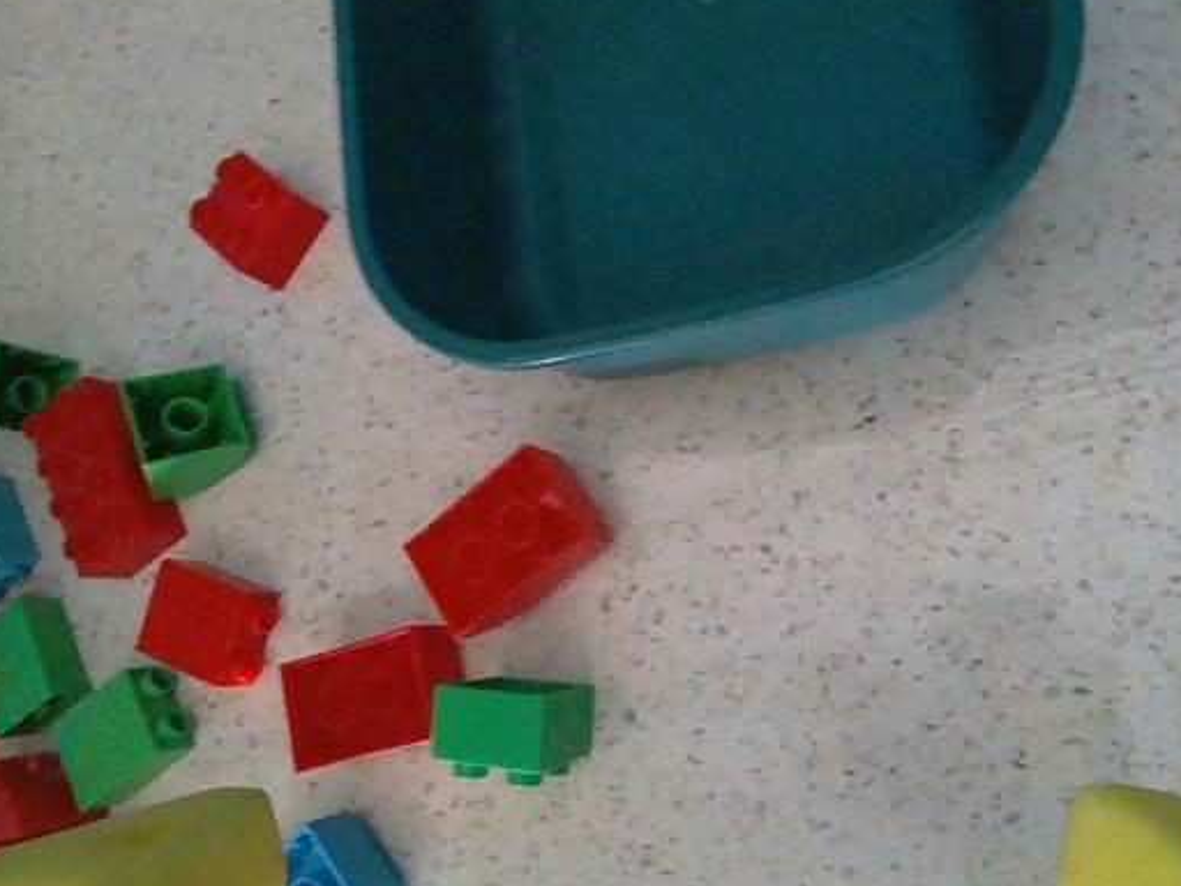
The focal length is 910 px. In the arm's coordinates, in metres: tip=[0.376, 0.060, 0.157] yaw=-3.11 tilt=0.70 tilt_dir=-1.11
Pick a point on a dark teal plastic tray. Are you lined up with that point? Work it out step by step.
Dark teal plastic tray: at (637, 151)
Going straight down, the gripper lands at: (857, 723)
Error right in the image ~ -0.054 m
Error up in the image ~ 0.163 m
Image right, in the arm's axes = (cos(yaw), sin(yaw)) = (cos(-3.11), sin(-3.11)) = (-1.000, -0.032)
Image up, in the arm's axes = (-sin(yaw), cos(yaw)) = (0.032, -1.000)
Move = error right * image right + error up * image up = -0.054 * (-1.000, -0.032) + 0.163 * (0.032, -1.000) = (0.059, -0.161) m
New position = tip + move = (0.376, 0.060) + (0.059, -0.161) = (0.435, -0.101) m
Length of the move = sqrt(0.059**2 + (-0.161)**2) = 0.171 m
Lined up (within 0.02 m)? 0.171 >= 0.02, so no
